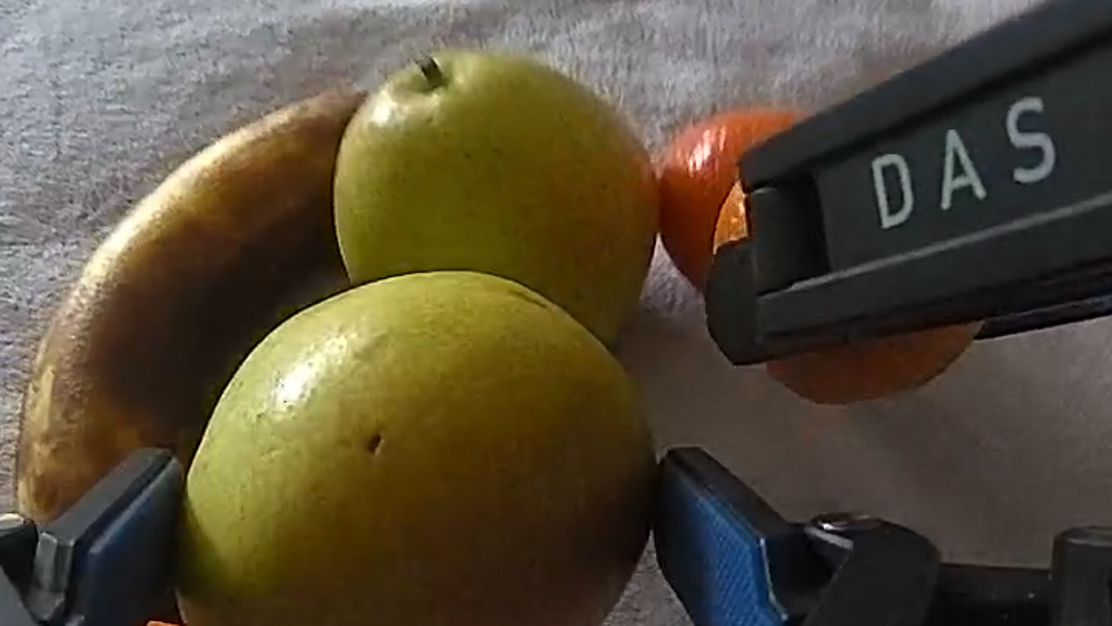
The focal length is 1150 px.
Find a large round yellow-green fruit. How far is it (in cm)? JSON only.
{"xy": [418, 506], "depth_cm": 12.1}
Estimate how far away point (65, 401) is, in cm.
21.6
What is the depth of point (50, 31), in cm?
34.5
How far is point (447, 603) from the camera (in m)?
0.122
